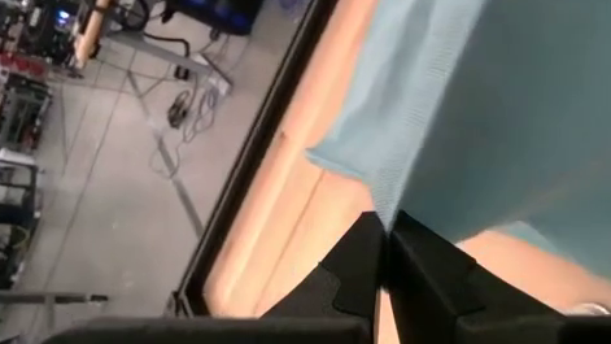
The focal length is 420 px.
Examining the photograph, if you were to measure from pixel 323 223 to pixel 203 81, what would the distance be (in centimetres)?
271.9

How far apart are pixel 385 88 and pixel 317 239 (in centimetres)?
13.5

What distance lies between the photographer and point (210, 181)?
245.4cm

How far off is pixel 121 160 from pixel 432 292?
14.012ft

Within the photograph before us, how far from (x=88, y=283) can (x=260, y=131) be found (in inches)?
160.05

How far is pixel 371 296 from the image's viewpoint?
0.206ft

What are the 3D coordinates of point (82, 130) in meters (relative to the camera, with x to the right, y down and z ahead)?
(-2.780, -0.527, 5.500)

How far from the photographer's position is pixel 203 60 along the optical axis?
2.926m

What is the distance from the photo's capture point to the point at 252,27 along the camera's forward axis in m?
2.472

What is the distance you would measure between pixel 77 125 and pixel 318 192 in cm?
598.7

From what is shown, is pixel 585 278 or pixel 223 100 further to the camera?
pixel 223 100

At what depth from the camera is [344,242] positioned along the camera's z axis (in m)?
0.084

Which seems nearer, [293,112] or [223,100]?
[293,112]

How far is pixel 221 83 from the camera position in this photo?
2.593 metres

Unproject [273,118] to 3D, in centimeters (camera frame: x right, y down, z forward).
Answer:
(-3.2, -5.5, 43.6)

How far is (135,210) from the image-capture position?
3.392 meters

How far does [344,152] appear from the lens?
1.069 feet

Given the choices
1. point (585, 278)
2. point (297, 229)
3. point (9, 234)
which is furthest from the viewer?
point (9, 234)

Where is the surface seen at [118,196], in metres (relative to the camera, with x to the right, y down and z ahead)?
(-1.607, 0.210, 3.801)

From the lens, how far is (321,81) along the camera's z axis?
395 mm

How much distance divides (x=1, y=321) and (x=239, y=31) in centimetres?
368.5

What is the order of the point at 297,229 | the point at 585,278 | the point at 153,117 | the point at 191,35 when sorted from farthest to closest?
the point at 153,117 > the point at 191,35 > the point at 297,229 > the point at 585,278

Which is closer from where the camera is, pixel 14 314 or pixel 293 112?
pixel 293 112
